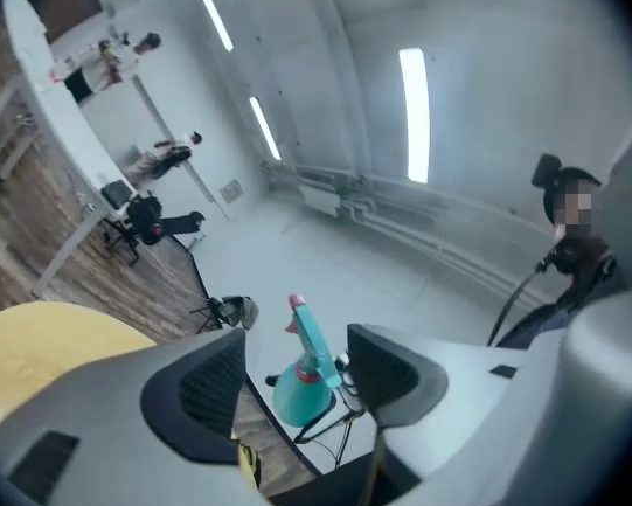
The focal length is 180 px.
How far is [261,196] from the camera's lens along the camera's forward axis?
5548 millimetres

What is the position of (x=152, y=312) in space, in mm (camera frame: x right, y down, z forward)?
(-1816, 722, 1475)

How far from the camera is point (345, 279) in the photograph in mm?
3036

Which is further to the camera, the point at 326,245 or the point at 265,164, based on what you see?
the point at 265,164

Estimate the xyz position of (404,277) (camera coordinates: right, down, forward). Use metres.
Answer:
(1.452, 0.412, 2.773)

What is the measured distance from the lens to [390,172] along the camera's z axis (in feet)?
9.514

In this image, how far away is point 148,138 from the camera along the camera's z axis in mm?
2484

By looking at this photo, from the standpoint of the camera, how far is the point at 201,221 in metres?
2.328

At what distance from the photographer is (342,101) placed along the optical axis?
2215 millimetres

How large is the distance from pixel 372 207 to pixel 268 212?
308.9 cm

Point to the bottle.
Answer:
(301,392)

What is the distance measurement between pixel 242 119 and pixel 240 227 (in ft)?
10.321

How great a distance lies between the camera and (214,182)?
13.906 ft

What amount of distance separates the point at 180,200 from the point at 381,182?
4.930m

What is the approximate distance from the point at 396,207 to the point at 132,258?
4.506m

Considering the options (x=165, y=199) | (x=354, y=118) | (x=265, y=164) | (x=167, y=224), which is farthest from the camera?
(x=265, y=164)

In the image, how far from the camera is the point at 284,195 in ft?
17.344

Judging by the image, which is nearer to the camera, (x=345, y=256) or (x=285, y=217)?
(x=345, y=256)
